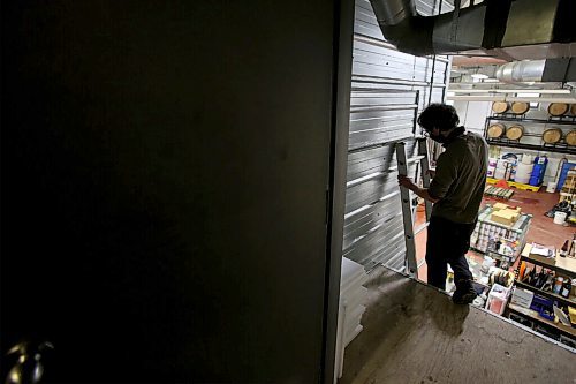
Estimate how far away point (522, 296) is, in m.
3.578
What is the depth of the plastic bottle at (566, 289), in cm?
345.9
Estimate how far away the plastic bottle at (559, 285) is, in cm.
351.2
